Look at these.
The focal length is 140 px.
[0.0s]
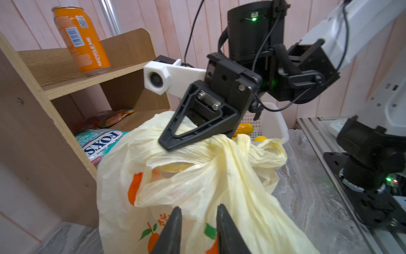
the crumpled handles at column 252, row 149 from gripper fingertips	7.6 cm
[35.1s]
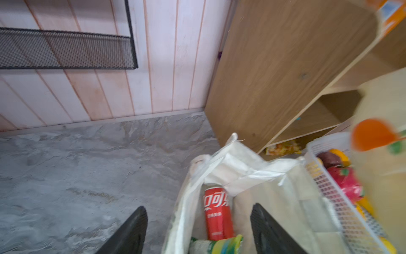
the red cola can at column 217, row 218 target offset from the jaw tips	4.8 cm right, 23.3 cm down and 15.3 cm forward
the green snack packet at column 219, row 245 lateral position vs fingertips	4.2 cm right
